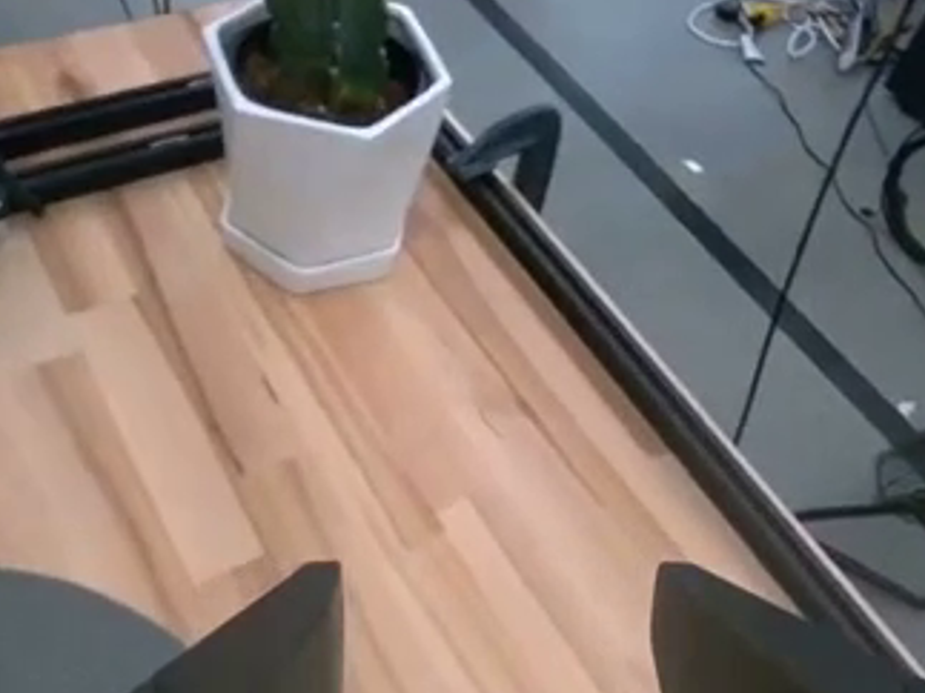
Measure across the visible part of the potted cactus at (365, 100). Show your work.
Physical size ≈ 12.9 cm
Edge pixels: (221, 112), (449, 94)
Size in the image = √((449 - 221)² + (112 - 94)²) = 229 px
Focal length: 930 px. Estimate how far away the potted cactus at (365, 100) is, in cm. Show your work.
Distance = focal length · physical size / size in the image = 930 · 12.9 / 229 = 52.4 cm
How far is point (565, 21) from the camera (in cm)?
236.5
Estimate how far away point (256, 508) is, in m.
0.521
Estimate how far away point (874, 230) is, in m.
2.011
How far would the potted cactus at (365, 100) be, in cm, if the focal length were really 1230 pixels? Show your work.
Distance = focal length · physical size / size in the image = 1230 · 12.9 / 229 = 69.3 cm
